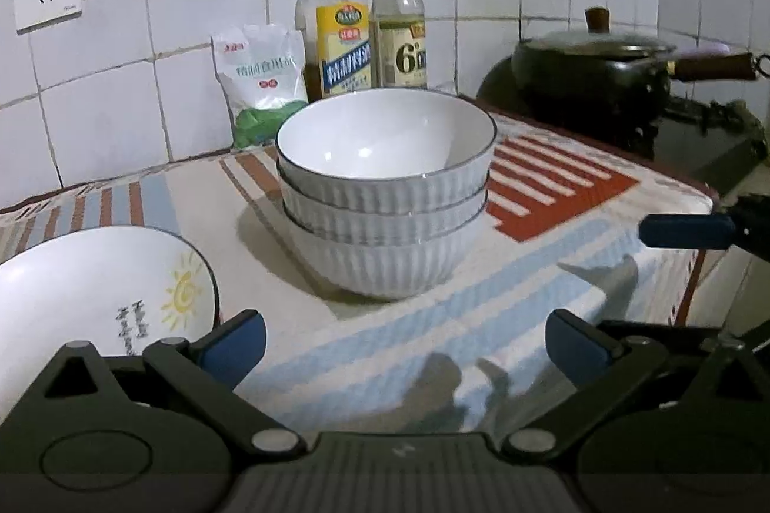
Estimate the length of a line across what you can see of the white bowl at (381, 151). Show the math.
Real span ≈ 11.3 cm
Edge pixels: (277, 148), (492, 154)
Span in the image = √((492 - 277)² + (154 - 148)²) = 215 px
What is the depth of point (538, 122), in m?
0.584
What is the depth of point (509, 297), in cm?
25.5
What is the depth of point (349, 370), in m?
0.209
